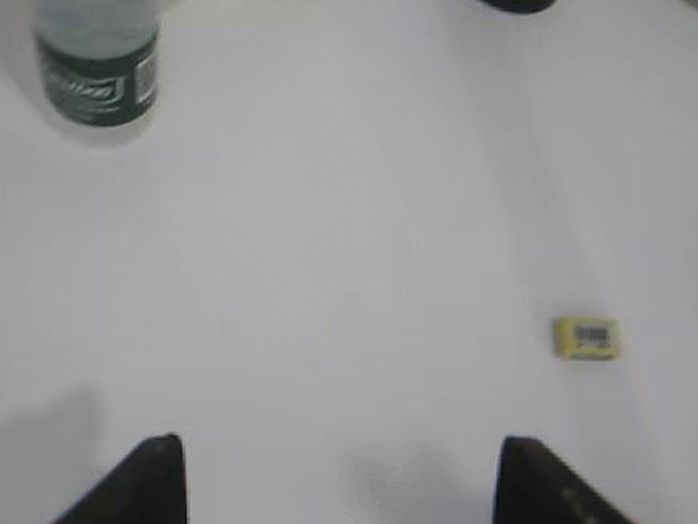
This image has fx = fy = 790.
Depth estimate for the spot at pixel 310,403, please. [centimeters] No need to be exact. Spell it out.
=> thirty-nine centimetres
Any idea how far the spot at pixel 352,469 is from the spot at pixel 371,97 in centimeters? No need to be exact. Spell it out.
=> twenty-three centimetres
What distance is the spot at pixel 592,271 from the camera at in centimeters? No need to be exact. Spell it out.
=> forty-seven centimetres
